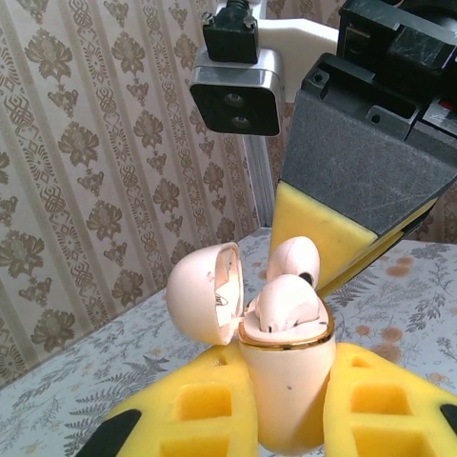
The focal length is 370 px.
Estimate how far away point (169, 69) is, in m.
0.746
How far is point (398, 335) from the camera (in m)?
0.489
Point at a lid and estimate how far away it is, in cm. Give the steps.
Location: (205, 292)
Endpoints: (202, 249), (206, 343)
Apparent size = √((206 − 202)² + (343 − 249)²) = 94 px
Physical size ≈ 2.1 cm
Depth = focal length × physical size / apparent size = 370 × 2.1 / 94 = 8.3 cm
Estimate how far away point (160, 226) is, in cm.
75.7
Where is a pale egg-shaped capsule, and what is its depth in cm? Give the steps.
Location: (287, 300)
Endpoints: (255, 312), (315, 291)
Apparent size = √((315 − 255)² + (312 − 291)²) = 64 px
Physical size ≈ 1.4 cm
Depth = focal length × physical size / apparent size = 370 × 1.4 / 64 = 8.1 cm
